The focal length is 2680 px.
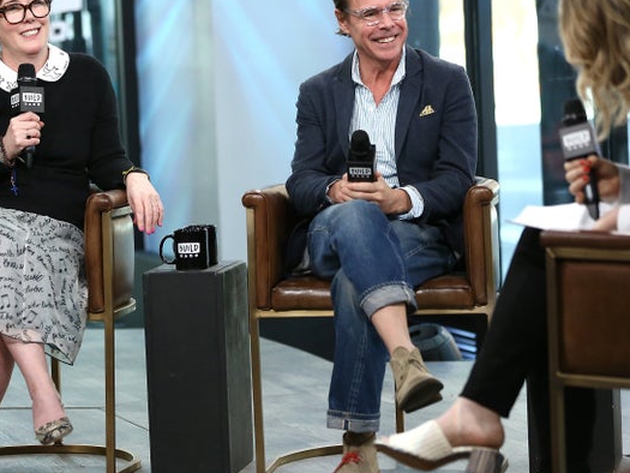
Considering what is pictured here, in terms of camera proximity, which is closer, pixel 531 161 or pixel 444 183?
pixel 444 183

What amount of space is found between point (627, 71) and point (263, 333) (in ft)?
25.0

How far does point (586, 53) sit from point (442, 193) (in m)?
1.88

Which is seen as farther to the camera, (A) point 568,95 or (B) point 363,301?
(A) point 568,95

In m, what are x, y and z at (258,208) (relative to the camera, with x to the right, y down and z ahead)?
(-0.15, -0.07, 6.97)

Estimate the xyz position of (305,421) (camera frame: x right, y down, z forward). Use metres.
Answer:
(-0.03, 0.58, 8.40)

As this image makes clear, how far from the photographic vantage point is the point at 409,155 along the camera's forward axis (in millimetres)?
7159

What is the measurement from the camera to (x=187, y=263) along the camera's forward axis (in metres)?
7.11

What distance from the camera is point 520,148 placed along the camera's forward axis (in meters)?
13.4

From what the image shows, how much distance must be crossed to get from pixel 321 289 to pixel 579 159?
1.73 metres

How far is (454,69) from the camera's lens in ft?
23.9

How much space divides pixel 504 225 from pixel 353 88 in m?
6.46

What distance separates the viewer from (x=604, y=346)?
4928 mm

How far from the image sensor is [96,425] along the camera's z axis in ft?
27.8

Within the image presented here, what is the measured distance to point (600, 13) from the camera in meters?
4.99

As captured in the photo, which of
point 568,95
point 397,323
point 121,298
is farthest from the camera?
point 568,95

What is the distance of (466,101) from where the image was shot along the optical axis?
7.21 meters

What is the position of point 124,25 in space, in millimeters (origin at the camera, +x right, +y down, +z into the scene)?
(-986, -1088, 13831)

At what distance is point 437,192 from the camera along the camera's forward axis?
6919 millimetres

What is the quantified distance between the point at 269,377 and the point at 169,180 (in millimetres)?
3813

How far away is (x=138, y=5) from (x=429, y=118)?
22.5 ft

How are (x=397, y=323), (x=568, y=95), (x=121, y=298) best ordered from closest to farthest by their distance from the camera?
(x=397, y=323) → (x=121, y=298) → (x=568, y=95)

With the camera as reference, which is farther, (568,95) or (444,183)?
(568,95)
